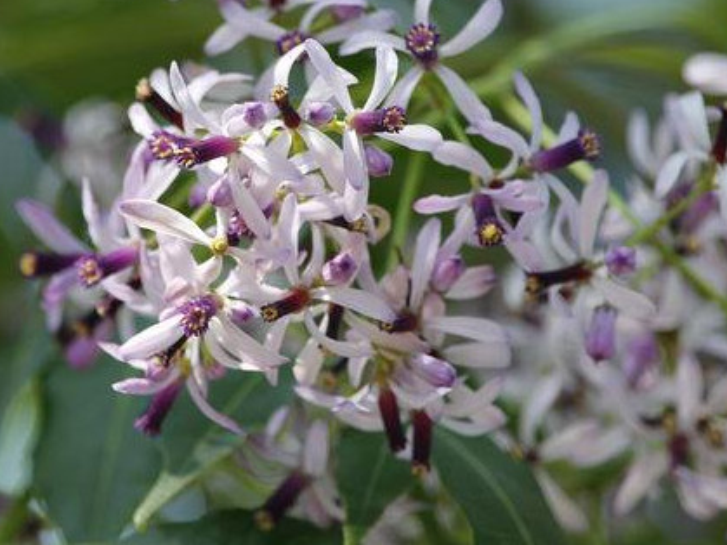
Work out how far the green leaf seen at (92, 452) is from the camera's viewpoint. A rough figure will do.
0.26 m
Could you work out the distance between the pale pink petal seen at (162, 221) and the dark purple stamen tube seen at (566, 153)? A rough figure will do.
0.04 m
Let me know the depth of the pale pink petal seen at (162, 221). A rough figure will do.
0.23 m
